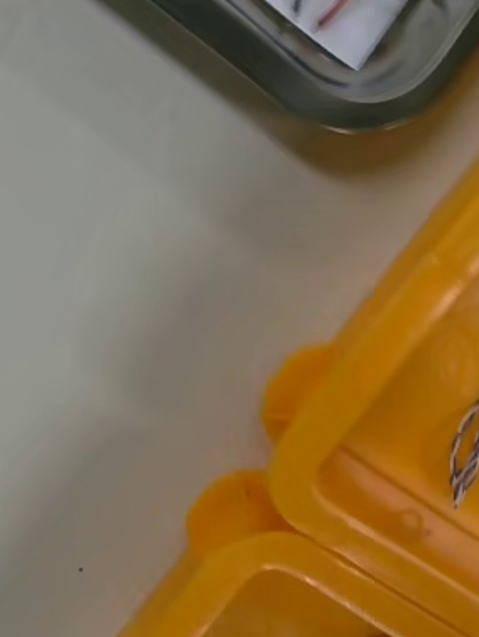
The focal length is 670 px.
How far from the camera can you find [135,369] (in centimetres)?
26.2

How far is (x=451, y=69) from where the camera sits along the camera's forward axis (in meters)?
0.232

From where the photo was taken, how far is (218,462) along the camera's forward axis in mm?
274

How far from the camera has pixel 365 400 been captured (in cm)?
20.3

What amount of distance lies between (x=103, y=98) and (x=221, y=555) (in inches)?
6.34

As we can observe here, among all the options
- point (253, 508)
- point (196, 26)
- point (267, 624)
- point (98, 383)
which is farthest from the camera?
point (267, 624)

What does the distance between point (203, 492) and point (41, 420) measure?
0.074 metres

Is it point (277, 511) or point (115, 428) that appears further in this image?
point (115, 428)

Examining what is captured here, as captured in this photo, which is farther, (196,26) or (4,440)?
(4,440)

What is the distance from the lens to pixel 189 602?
211mm

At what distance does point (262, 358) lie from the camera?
26.7 centimetres

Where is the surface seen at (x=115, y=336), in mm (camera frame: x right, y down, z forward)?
(-48, 7, 258)

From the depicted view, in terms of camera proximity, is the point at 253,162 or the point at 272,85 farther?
the point at 253,162

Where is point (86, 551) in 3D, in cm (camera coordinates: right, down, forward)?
(-6.6, 10.1, 27.6)

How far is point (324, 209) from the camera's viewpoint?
10.14 inches

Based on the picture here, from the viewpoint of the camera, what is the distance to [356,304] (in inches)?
10.50

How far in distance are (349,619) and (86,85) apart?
24.9 centimetres

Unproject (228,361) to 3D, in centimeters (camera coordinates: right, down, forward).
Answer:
(-0.4, 1.8, 26.6)

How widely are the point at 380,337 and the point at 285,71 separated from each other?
3.60 inches

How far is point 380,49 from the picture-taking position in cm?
24.7

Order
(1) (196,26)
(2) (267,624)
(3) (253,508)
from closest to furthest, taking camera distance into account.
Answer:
1. (1) (196,26)
2. (3) (253,508)
3. (2) (267,624)

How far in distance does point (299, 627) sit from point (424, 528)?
3.08 inches

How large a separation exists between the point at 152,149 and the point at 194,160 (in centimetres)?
1.6
